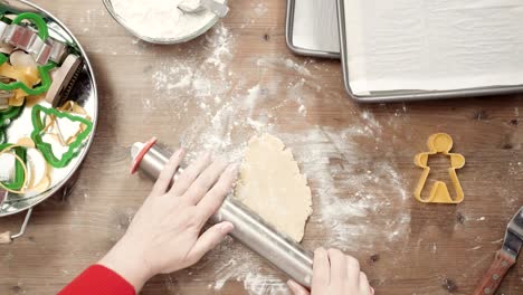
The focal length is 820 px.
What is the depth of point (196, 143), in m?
1.181
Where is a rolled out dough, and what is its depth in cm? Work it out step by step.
Location: (275, 186)
Edge pixels: (253, 138), (300, 240)
Apparent size = √((300 - 253)² + (240 - 138)²) = 112 px
True size ≈ 16.1 cm
Distance from the camera = focal length · true size / apparent size = 820 · 16.1 / 112 = 117.9 cm
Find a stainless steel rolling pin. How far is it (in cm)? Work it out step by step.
Location: (240, 219)
Edge pixels: (133, 145), (312, 273)
Apparent size = √((312 - 133)² + (273 - 145)²) = 220 px
True size ≈ 29.9 cm
Distance from the camera = focal length · true size / apparent size = 820 · 29.9 / 220 = 111.4 cm
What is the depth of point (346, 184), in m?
1.177
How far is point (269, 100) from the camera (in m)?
1.186
